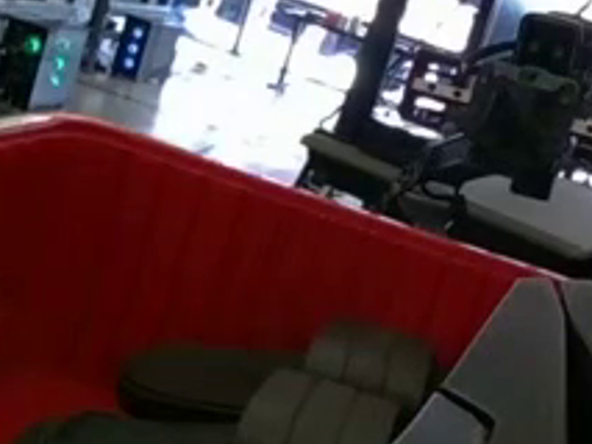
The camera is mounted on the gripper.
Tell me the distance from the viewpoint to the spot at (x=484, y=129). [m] 0.653 m
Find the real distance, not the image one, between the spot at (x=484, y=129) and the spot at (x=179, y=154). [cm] 23.9 cm
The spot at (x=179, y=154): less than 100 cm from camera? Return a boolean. True
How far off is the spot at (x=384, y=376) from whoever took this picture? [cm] 59.8 cm
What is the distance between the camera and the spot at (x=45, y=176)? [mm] 689 mm
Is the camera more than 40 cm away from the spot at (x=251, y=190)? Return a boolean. True
